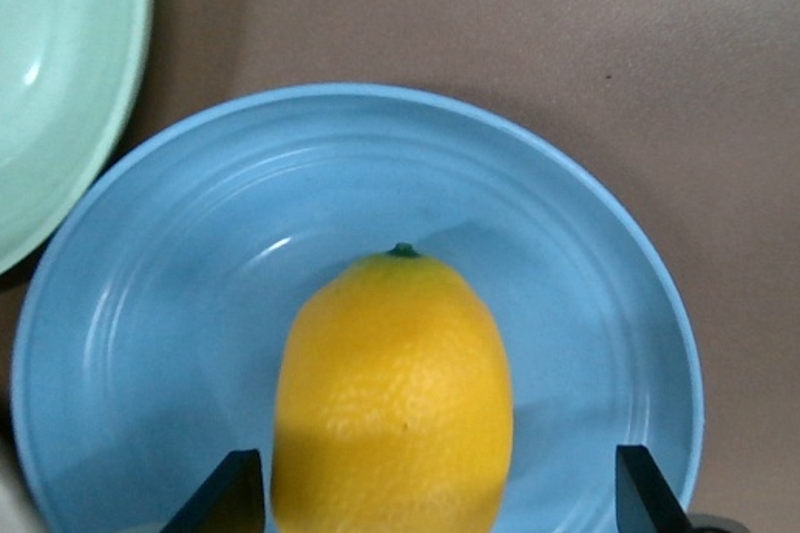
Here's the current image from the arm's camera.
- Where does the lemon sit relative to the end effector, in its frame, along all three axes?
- 0.009 metres to the left, then 0.022 metres up, then 0.027 metres back.
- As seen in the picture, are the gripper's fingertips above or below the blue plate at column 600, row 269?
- Below.
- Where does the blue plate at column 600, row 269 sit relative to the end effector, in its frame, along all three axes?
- 0.045 metres to the right, then 0.050 metres up, then 0.011 metres forward.
